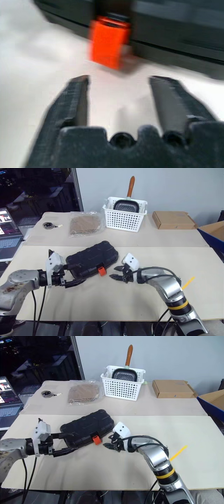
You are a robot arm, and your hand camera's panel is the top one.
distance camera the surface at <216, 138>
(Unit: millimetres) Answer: 58 mm
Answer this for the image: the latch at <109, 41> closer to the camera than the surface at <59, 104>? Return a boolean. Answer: false
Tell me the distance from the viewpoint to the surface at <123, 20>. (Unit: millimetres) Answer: 130 mm
